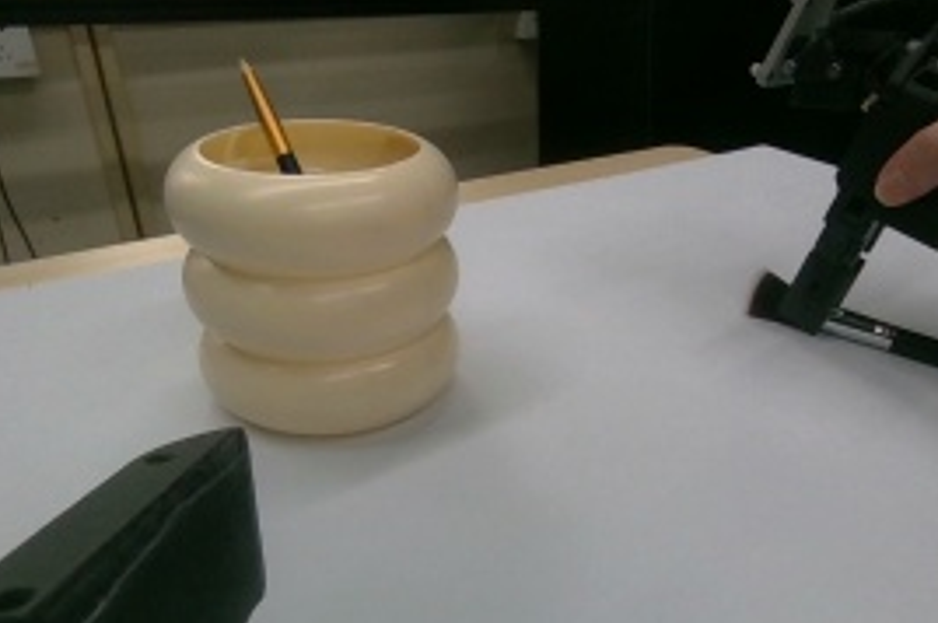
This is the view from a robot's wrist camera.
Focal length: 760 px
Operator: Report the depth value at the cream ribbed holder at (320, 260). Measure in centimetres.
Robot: Approx. 24.8 centimetres.
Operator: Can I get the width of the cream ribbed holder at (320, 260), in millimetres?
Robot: Approx. 97 millimetres.
